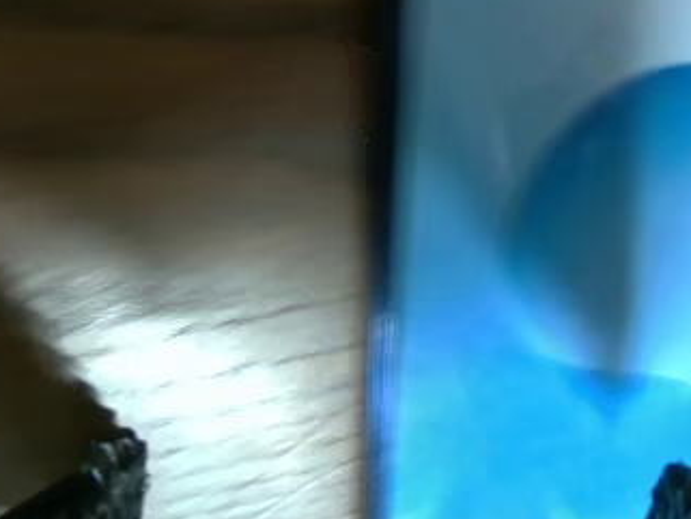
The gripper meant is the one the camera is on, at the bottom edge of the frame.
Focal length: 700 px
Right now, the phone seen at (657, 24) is 0.070m from the gripper tips.
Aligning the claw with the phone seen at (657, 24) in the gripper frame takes 0.032m right and 0.061m up.
